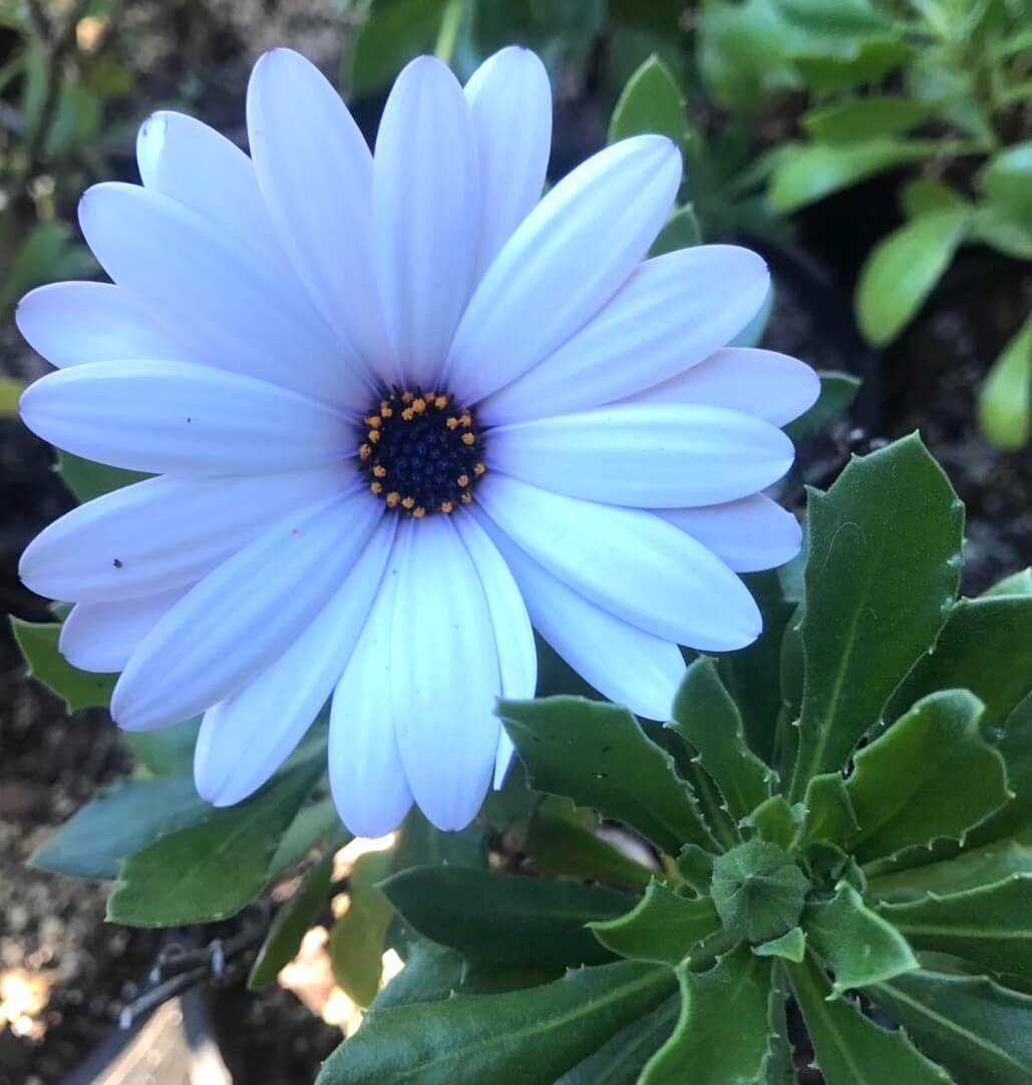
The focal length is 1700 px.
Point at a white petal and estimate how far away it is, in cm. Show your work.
Location: (424, 216)
Endpoints: (421, 385), (427, 56)
Apparent size = sqrt((427 - 421)**2 + (385 - 56)**2) = 329 px
Physical size ~ 2.6 cm
Distance from the camera = focal length * physical size / apparent size = 1700 * 2.6 / 329 = 13.4 cm
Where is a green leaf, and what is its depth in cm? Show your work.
Location: (873, 593)
Endpoints: (801, 794), (915, 436)
Apparent size = sqrt((915 - 801)**2 + (794 - 436)**2) = 376 px
Physical size ~ 3.2 cm
Distance from the camera = focal length * physical size / apparent size = 1700 * 3.2 / 376 = 14.5 cm
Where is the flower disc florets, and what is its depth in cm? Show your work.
Location: (420, 451)
Endpoints: (383, 393), (457, 504)
Apparent size = sqrt((457 - 383)**2 + (504 - 393)**2) = 133 px
Physical size ~ 1.2 cm
Distance from the camera = focal length * physical size / apparent size = 1700 * 1.2 / 133 = 15.3 cm
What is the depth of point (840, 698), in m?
0.151
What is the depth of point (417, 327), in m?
0.143
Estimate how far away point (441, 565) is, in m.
0.147
